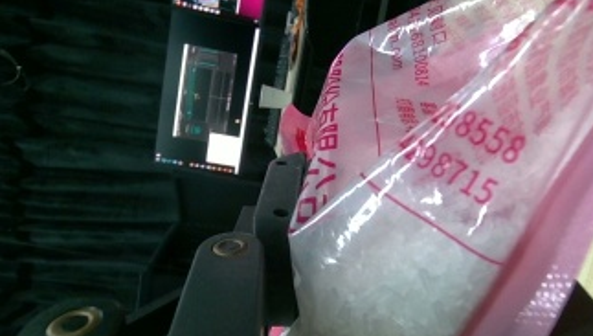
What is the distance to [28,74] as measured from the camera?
7.125ft

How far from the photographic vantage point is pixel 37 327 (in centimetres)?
6.0

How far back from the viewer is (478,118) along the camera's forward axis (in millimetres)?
61

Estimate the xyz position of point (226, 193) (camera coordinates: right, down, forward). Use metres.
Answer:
(-0.341, 0.129, 2.005)

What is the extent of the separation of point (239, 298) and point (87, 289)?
2.614 meters

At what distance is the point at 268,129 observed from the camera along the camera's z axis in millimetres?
1795

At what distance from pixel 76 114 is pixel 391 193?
95.88 inches

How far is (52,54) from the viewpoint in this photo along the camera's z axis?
2153 mm

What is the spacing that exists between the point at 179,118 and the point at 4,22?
1.091 metres

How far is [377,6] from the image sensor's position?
1.262 meters

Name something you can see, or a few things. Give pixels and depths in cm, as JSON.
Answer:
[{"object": "bag", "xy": [452, 243], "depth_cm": 5.9}]

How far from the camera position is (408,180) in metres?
0.065

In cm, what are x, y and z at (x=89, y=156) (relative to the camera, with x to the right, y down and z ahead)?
(-109.9, -5.6, 221.1)

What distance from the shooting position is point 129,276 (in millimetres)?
2277

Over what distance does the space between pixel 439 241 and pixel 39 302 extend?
2.811m

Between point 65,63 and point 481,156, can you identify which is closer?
point 481,156

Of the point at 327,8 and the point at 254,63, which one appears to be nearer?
the point at 327,8

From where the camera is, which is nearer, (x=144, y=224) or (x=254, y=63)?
(x=254, y=63)
